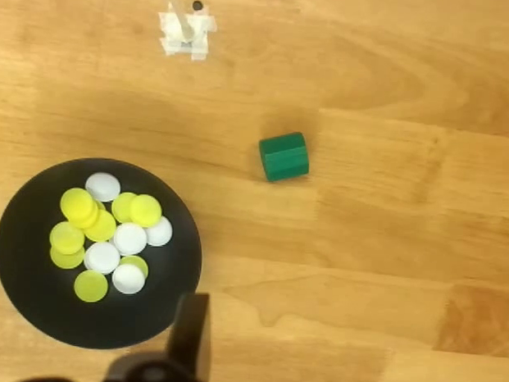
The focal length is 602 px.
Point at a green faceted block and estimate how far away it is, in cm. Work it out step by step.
Pixel: (284, 157)
Edge pixels: (262, 161), (307, 153)
Apparent size = sqrt((307 - 262)^2 + (161 - 153)^2) = 46 px
Actual size ≈ 4.1 cm
Distance = focal length * actual size / apparent size = 602 * 4.1 / 46 = 53.7 cm
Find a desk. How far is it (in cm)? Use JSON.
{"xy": [465, 224], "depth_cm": 59.8}
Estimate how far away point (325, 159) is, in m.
0.566
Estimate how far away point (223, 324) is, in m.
0.604
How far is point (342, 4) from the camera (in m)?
0.528
